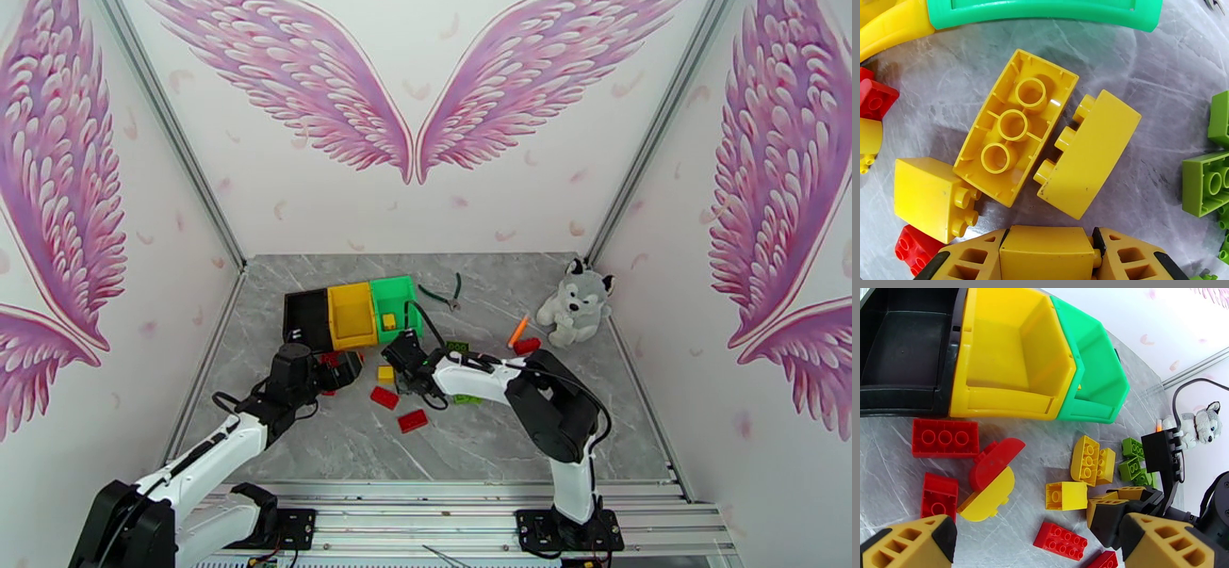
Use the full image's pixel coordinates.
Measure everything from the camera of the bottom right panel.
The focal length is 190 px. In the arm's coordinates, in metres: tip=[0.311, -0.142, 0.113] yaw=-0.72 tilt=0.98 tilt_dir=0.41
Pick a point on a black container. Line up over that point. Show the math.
Black container: pixel (901, 357)
Going straight down, the gripper lands at: (992, 516)
Error right in the picture ≈ -0.123 m
Error up in the picture ≈ 0.151 m
Picture right, in the arm's axes = (cos(yaw), sin(yaw)) = (cos(-0.72), sin(-0.72)) = (0.752, -0.659)
Picture up, in the arm's axes = (-sin(yaw), cos(yaw)) = (0.659, 0.752)
Move = error right × picture right + error up × picture up = -0.123 × (0.752, -0.659) + 0.151 × (0.659, 0.752) = (0.007, 0.195) m
Goal = tip + move = (0.311, -0.142) + (0.007, 0.195) = (0.318, 0.053) m
Distance to move = √(0.007² + 0.195²) = 0.195 m
Lined up to begin with (within 0.02 m)? 0.195 ≥ 0.02, so no
